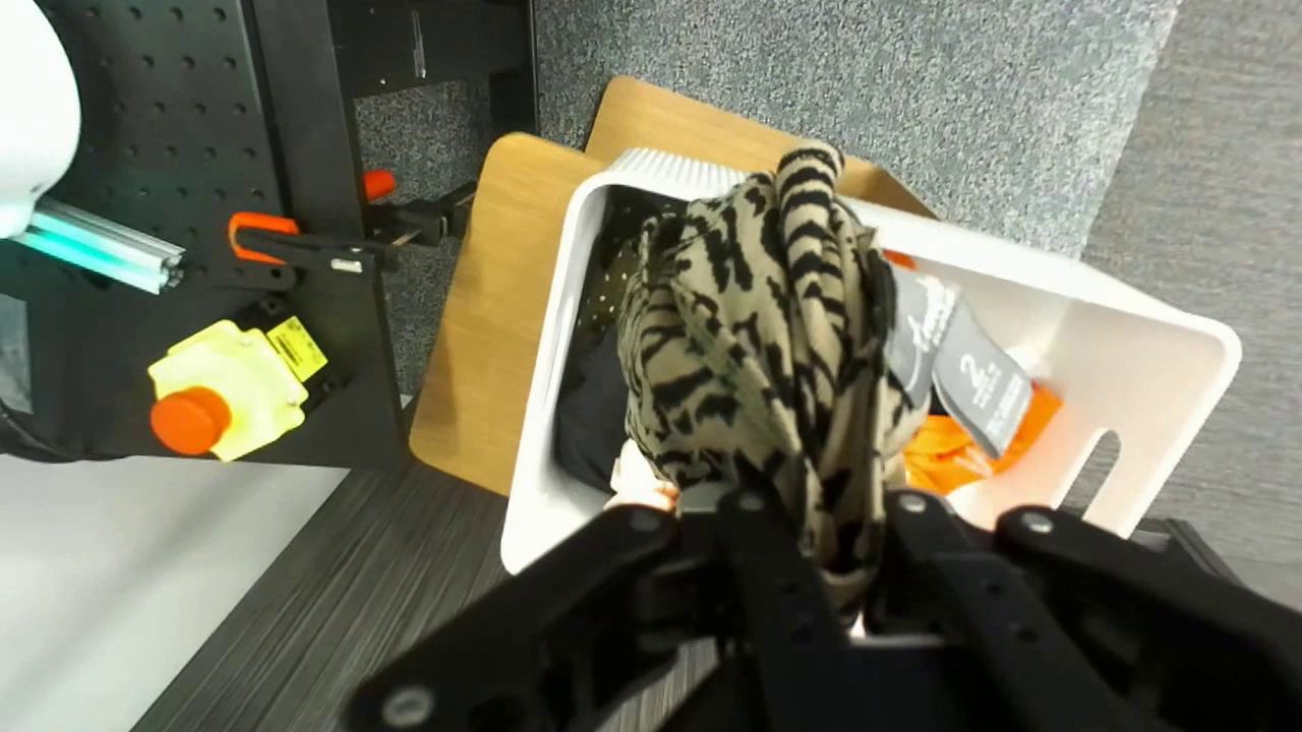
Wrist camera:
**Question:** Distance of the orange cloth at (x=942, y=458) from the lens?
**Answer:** Approximately 0.579 m.

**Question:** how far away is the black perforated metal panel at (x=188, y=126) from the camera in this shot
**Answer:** Approximately 0.452 m.

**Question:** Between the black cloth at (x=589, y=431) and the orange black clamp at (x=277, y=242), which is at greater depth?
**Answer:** The black cloth.

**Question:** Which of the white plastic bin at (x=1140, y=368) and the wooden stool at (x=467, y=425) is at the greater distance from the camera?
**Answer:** The wooden stool.

